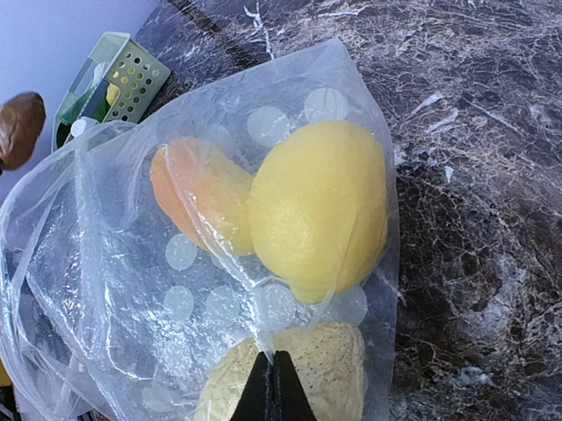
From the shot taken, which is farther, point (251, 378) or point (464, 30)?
point (464, 30)

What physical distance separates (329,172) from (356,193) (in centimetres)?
1.4

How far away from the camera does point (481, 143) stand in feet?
0.426

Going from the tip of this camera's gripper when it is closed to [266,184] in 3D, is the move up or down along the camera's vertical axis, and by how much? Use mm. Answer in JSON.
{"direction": "up", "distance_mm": 63}

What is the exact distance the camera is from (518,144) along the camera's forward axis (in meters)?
0.117

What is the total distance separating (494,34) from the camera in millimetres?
135

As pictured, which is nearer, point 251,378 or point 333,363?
point 251,378

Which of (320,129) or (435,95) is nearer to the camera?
(320,129)

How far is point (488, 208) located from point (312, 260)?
93 millimetres

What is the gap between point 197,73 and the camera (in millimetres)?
323

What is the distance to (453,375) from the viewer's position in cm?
10.8

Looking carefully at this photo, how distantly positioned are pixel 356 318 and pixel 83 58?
0.814 metres

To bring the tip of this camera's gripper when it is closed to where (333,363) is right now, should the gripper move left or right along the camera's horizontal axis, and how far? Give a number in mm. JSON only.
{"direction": "right", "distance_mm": 22}

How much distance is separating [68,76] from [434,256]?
819 millimetres

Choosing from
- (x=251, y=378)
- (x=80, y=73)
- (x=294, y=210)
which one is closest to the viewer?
(x=251, y=378)

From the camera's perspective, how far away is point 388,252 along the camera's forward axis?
146 millimetres

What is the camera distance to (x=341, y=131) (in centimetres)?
12.5

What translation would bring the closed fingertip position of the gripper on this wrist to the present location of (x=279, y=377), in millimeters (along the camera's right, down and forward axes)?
(1, -6, -19)

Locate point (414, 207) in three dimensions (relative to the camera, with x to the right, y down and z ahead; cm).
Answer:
(7.3, -0.2, 14.4)

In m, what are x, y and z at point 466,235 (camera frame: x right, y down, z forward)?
(0.093, 0.012, 0.124)

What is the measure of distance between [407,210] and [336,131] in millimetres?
58

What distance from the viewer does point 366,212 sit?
0.373 ft

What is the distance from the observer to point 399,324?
0.430ft

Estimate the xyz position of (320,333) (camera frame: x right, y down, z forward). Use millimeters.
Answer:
(18, 47, 109)

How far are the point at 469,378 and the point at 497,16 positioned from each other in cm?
22.1

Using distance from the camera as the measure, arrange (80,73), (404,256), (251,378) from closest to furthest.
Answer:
(251,378)
(404,256)
(80,73)

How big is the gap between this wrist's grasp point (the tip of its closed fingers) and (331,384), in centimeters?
2.3
